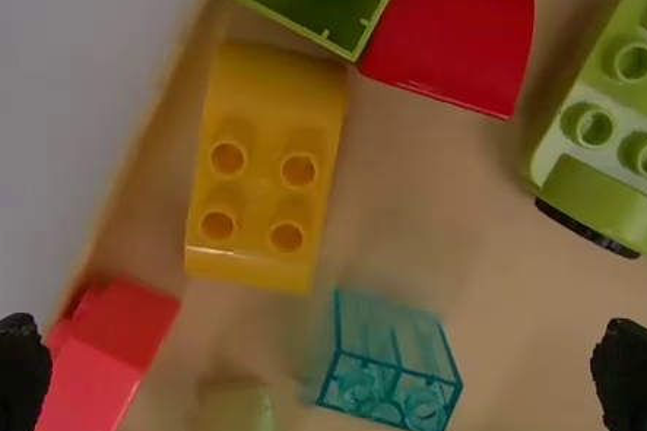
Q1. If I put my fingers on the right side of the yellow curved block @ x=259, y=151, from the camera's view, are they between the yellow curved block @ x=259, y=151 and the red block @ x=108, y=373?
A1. No

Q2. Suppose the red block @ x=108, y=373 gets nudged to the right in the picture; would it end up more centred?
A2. Yes

